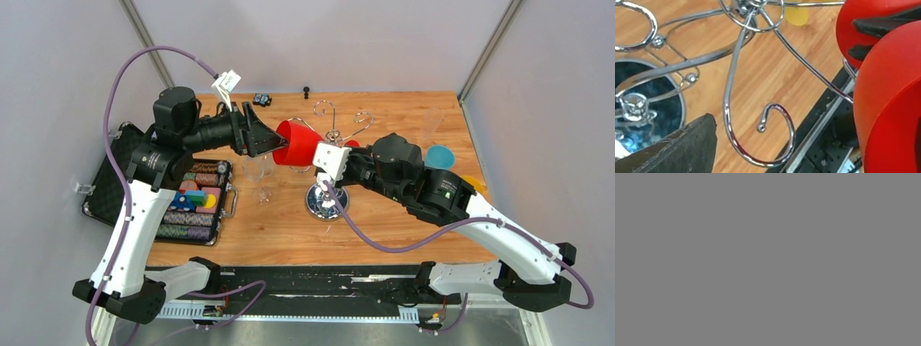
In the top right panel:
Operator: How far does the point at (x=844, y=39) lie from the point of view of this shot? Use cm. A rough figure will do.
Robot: About 26 cm
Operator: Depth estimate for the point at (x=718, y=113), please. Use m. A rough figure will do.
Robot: About 0.60 m
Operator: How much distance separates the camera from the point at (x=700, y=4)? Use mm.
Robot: About 649 mm
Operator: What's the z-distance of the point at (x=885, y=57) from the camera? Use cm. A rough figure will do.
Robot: About 14 cm
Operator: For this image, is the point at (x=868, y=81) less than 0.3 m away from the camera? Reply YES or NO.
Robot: YES
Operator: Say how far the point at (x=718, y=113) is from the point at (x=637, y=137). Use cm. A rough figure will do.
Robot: About 13 cm
